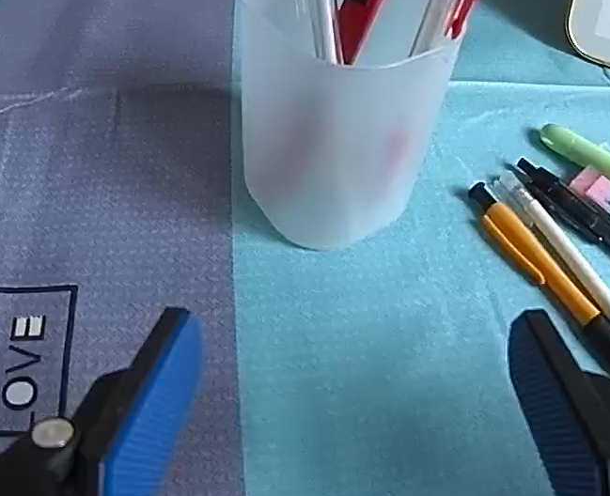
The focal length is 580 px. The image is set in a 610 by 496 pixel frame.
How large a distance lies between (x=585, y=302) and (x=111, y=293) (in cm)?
19.0

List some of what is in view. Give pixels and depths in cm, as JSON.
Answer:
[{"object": "frosted cup", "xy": [347, 115], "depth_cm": 17.5}]

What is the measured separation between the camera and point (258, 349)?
20.8 centimetres

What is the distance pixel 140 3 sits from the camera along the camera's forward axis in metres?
0.331

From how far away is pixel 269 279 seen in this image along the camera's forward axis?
0.741 ft

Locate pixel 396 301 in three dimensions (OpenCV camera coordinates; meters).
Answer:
(0.035, 0.021, 0.223)

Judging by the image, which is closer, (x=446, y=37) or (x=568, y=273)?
(x=446, y=37)

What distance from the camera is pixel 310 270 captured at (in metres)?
0.230

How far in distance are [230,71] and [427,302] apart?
0.162 m

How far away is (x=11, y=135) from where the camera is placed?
257mm

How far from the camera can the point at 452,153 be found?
272mm

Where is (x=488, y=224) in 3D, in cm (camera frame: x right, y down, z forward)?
(8.0, -0.9, 24.3)

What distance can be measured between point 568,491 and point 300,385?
0.132 metres

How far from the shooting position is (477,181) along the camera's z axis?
263 millimetres

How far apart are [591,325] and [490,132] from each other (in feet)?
0.384

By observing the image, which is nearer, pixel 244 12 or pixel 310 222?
pixel 244 12

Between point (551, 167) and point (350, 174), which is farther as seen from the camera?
point (551, 167)

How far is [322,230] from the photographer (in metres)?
0.226
